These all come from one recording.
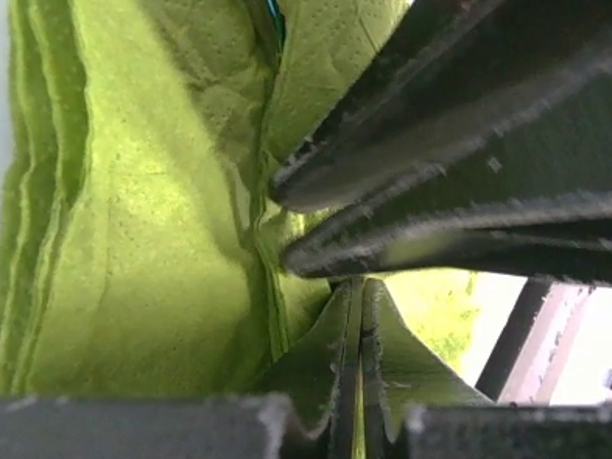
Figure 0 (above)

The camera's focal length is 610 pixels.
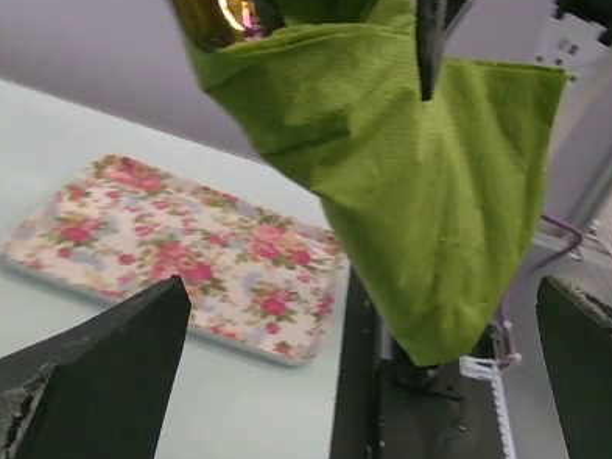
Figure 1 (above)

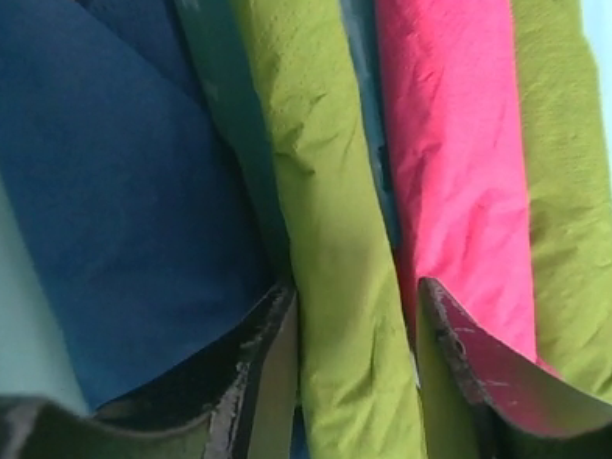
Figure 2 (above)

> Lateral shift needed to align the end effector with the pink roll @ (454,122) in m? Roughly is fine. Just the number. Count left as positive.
-0.03
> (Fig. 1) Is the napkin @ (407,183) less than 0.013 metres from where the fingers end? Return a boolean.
false
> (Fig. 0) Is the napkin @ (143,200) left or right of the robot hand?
left
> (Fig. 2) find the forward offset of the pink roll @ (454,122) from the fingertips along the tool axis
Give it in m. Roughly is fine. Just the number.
0.05
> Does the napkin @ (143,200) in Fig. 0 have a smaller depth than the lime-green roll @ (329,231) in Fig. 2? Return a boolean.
true
